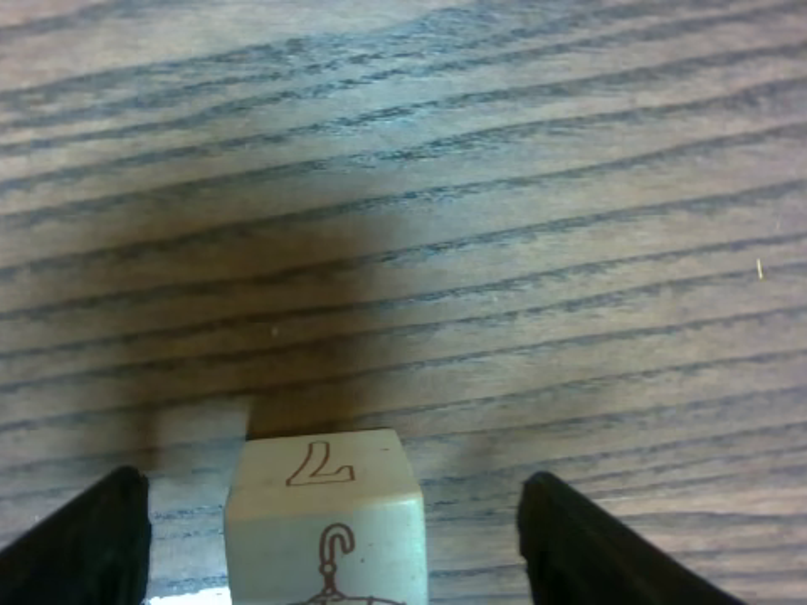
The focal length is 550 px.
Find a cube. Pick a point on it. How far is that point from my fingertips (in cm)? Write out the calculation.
Where the fingertips would meet: pixel (346, 500), depth ~ 9.5 cm
Cube: pixel (325, 505), depth ~ 8.1 cm
Forward = object depth - fingertip depth = 8.1 - 9.5 = -1.4 cm
Right of the fingertips ~ -0.3 cm
Down from the fingertips ~ -0.4 cm
Distance = sqrt(forward**2 + right**2 + down**2) = sqrt((-1.4)**2 + (-0.3)**2 + (-0.4)**2) = 1.5 cm
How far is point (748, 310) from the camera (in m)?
0.11
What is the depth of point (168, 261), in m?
0.10
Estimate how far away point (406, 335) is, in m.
0.11
